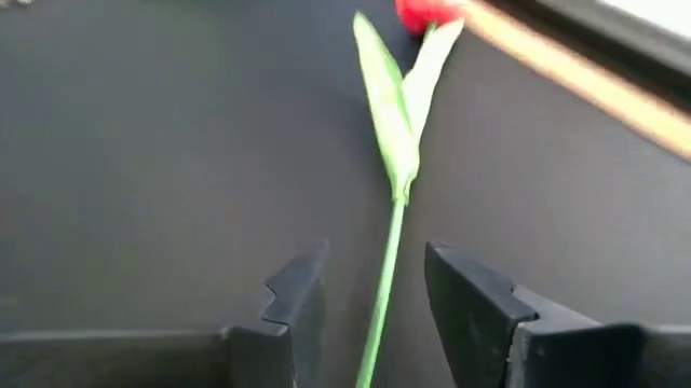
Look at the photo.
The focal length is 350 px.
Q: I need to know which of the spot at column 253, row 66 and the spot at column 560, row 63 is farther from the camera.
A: the spot at column 253, row 66
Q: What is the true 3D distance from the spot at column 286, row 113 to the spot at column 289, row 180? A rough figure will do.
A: 46 millimeters
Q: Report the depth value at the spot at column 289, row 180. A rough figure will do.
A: 177 millimeters
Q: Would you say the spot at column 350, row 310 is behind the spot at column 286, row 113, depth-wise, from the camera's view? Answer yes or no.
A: no
